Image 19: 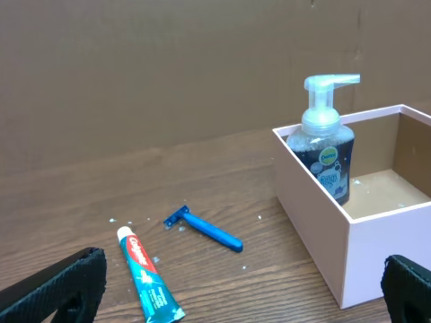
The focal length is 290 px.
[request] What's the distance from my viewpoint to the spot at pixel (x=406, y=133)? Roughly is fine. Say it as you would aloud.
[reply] Thirty-seven centimetres.
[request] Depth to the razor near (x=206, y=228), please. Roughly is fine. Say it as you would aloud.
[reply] Thirty-six centimetres.
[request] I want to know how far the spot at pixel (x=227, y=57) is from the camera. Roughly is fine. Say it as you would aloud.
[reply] Fifty-six centimetres.
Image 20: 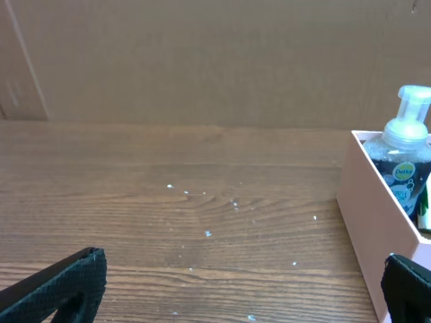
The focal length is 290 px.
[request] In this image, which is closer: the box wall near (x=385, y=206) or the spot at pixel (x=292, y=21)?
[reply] The box wall near (x=385, y=206).
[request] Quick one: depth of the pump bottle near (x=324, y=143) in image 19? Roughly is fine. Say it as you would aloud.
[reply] Thirty-two centimetres.
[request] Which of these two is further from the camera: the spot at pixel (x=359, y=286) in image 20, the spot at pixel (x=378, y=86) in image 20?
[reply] The spot at pixel (x=378, y=86) in image 20.
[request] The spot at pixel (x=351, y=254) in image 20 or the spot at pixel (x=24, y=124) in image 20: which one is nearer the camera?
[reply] The spot at pixel (x=351, y=254) in image 20.
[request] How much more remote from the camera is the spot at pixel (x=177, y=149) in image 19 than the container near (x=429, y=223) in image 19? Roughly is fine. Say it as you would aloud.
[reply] Thirty-nine centimetres.
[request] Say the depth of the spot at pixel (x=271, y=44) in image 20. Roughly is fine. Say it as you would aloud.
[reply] Fifty-three centimetres.
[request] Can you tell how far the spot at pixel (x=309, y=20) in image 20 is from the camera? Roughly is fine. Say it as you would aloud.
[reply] Fifty centimetres.
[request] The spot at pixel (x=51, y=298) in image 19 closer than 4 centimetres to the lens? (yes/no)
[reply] No.
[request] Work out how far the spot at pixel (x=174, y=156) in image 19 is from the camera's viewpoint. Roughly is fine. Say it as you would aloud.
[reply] Fifty-eight centimetres.
